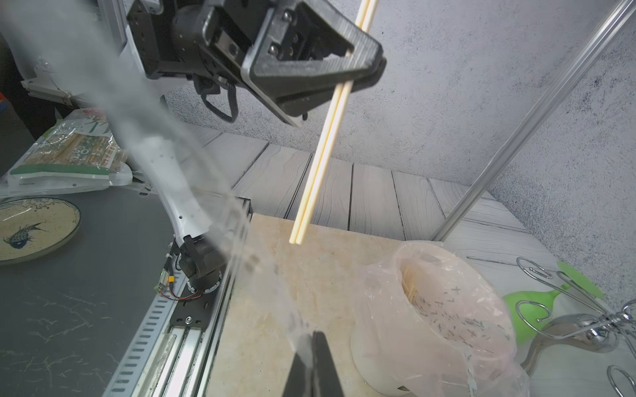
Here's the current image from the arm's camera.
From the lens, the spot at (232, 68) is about 15.8 centimeters away.
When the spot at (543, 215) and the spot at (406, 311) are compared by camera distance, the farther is the spot at (543, 215).
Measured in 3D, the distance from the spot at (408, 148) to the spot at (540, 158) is 32.5 centimeters.
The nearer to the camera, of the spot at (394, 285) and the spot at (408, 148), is the spot at (394, 285).
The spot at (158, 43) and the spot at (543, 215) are 83.3 centimeters apart.
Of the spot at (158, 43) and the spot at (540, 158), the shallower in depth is the spot at (158, 43).
